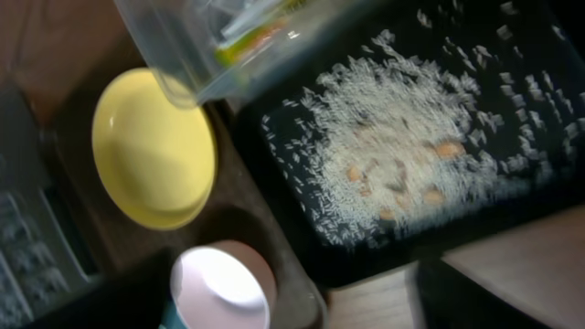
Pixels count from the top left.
lateral correction for the yellow plate located at (153, 142)	left
the yellow plate located at (153, 142) z distance from camera	36.0 centimetres
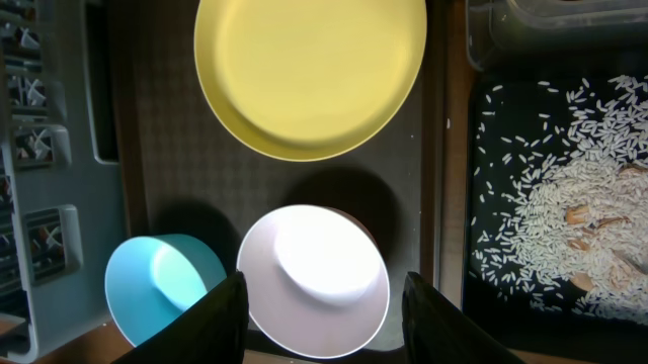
lateral correction for the yellow plate located at (309, 62)	left
the light blue bowl located at (165, 269) z distance from camera	33.8 centimetres
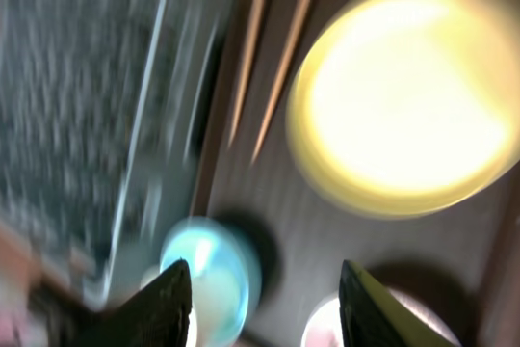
lateral correction for the yellow plate located at (425, 87)	right
the light blue bowl located at (198, 236) z distance from camera	33.5 centimetres
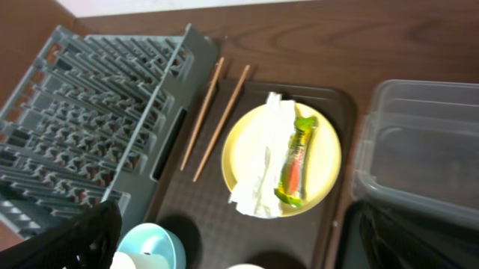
lateral correction for the white napkin located at (258, 204)	right
the light blue bowl located at (148, 239) z distance from camera	40.8 centimetres
